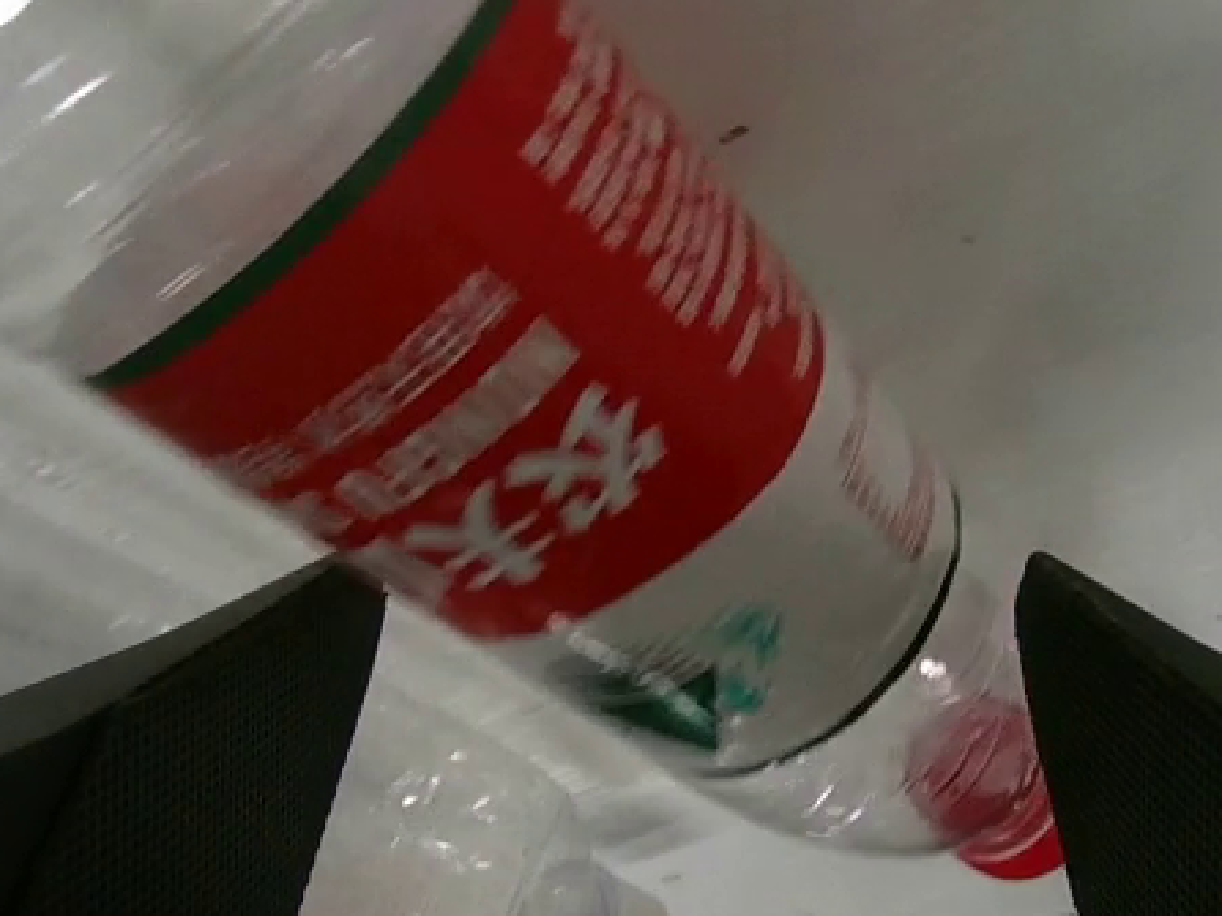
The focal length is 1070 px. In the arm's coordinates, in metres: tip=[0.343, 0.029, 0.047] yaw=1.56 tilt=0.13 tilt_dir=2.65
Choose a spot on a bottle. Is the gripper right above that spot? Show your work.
Bottle: at (258, 132)
Spot straight below the gripper: (696, 567)
Offset right in the image ≈ -0.035 m
Offset up in the image ≈ 0.074 m
Image right, in the arm's axes = (cos(yaw), sin(yaw)) = (cos(1.56), sin(1.56)) = (0.011, 1.000)
Image up, in the arm's axes = (-sin(yaw), cos(yaw)) = (-1.000, 0.011)
Move = offset right × image right + offset up × image up = -0.035 × (0.011, 1.000) + 0.074 × (-1.000, 0.011) = (-0.074, -0.034) m
New position = tip + move = (0.343, 0.029) + (-0.074, -0.034) = (0.269, -0.005) m
Distance to move = √((-0.074)² + (-0.034)²) = 0.081 m
Lined up (within 0.02 m)? 0.081 ≥ 0.02, so no
